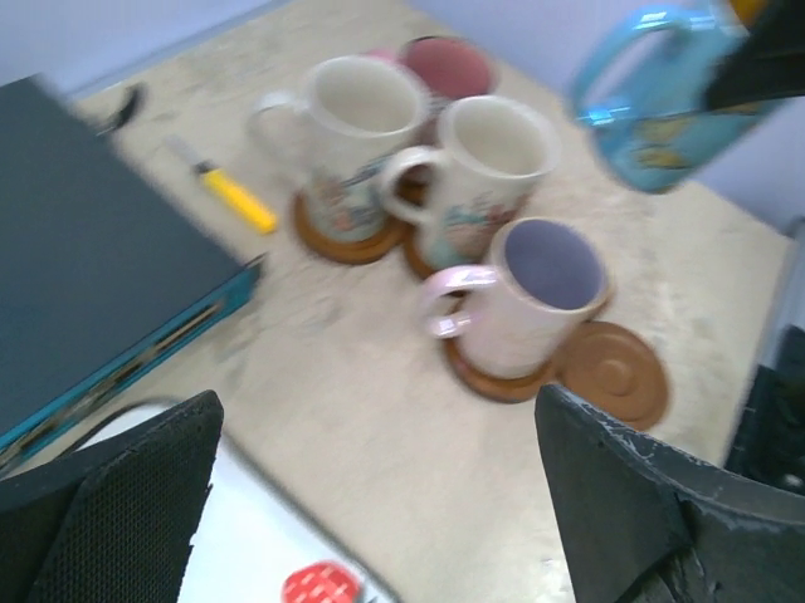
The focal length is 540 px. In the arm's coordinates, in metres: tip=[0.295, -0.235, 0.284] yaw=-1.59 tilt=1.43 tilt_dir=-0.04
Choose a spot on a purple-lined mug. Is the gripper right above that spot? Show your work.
Purple-lined mug: pixel (515, 344)
Going straight down, the gripper lands at: (321, 558)
Error right in the image ~ 0.128 m
Error up in the image ~ 0.144 m
Image right, in the arm's axes = (cos(yaw), sin(yaw)) = (cos(-1.59), sin(-1.59)) = (-0.019, -1.000)
Image up, in the arm's axes = (-sin(yaw), cos(yaw)) = (1.000, -0.019)
Move = error right * image right + error up * image up = 0.128 * (-0.019, -1.000) + 0.144 * (1.000, -0.019) = (0.142, -0.131) m
Target = tip + move = (0.295, -0.235) + (0.142, -0.131) = (0.437, -0.366) m
Distance to move = sqrt(0.142**2 + (-0.131)**2) = 0.193 m
Lined up (within 0.02 m)? 0.193 >= 0.02, so no
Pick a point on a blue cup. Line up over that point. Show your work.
Blue cup: pixel (659, 135)
Going straight down, the gripper lands at: (321, 558)
Error right in the image ~ 0.178 m
Error up in the image ~ 0.219 m
Image right, in the arm's axes = (cos(yaw), sin(yaw)) = (cos(-1.59), sin(-1.59)) = (-0.019, -1.000)
Image up, in the arm's axes = (-sin(yaw), cos(yaw)) = (1.000, -0.019)
Move = error right * image right + error up * image up = 0.178 * (-0.019, -1.000) + 0.219 * (1.000, -0.019) = (0.216, -0.182) m
Target = tip + move = (0.295, -0.235) + (0.216, -0.182) = (0.511, -0.417) m
Distance to move = sqrt(0.216**2 + (-0.182)**2) = 0.282 m
Lined up to begin with (within 0.02 m)? 0.282 >= 0.02, so no
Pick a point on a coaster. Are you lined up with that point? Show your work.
Coaster: pixel (356, 254)
Going straight down, the gripper lands at: (321, 558)
Error right in the image ~ 0.006 m
Error up in the image ~ 0.256 m
Image right, in the arm's axes = (cos(yaw), sin(yaw)) = (cos(-1.59), sin(-1.59)) = (-0.019, -1.000)
Image up, in the arm's axes = (-sin(yaw), cos(yaw)) = (1.000, -0.019)
Move = error right * image right + error up * image up = 0.006 * (-0.019, -1.000) + 0.256 * (1.000, -0.019) = (0.256, -0.011) m
Target = tip + move = (0.295, -0.235) + (0.256, -0.011) = (0.551, -0.246) m
Distance to move = sqrt(0.256**2 + (-0.011)**2) = 0.256 m
Lined up (within 0.02 m)? 0.256 >= 0.02, so no
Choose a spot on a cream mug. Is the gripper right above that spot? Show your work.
Cream mug: pixel (501, 151)
Going straight down, the gripper lands at: (321, 558)
Error right in the image ~ 0.119 m
Error up in the image ~ 0.317 m
Image right, in the arm's axes = (cos(yaw), sin(yaw)) = (cos(-1.59), sin(-1.59)) = (-0.019, -1.000)
Image up, in the arm's axes = (-sin(yaw), cos(yaw)) = (1.000, -0.019)
Move = error right * image right + error up * image up = 0.119 * (-0.019, -1.000) + 0.317 * (1.000, -0.019) = (0.315, -0.125) m
Target = tip + move = (0.295, -0.235) + (0.315, -0.125) = (0.610, -0.360) m
Distance to move = sqrt(0.315**2 + (-0.125)**2) = 0.339 m
Lined up (within 0.02 m)? 0.339 >= 0.02, so no
